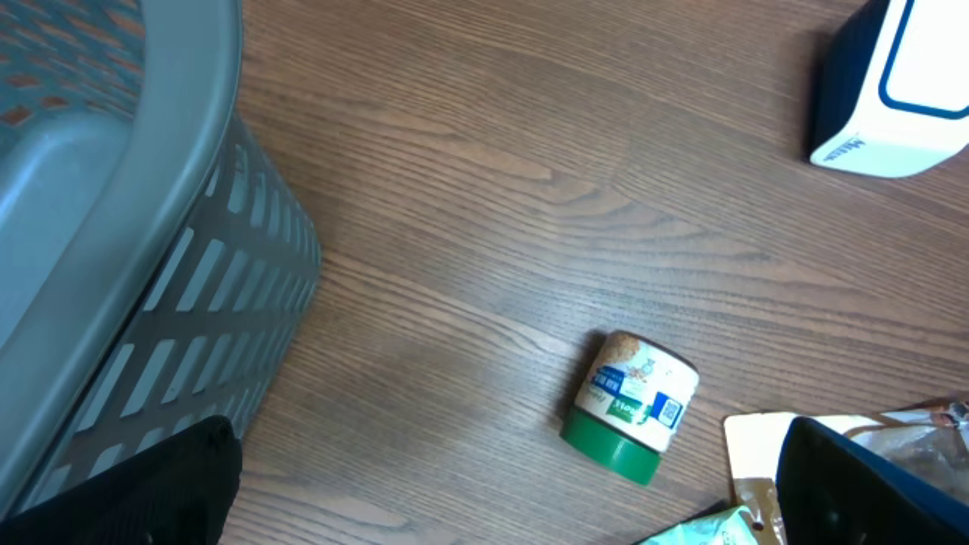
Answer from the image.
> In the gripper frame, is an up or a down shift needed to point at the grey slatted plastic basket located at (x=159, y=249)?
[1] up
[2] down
1
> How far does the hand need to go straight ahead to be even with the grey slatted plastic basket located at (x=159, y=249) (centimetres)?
2.2 cm
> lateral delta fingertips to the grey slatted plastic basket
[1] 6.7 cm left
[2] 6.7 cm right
1
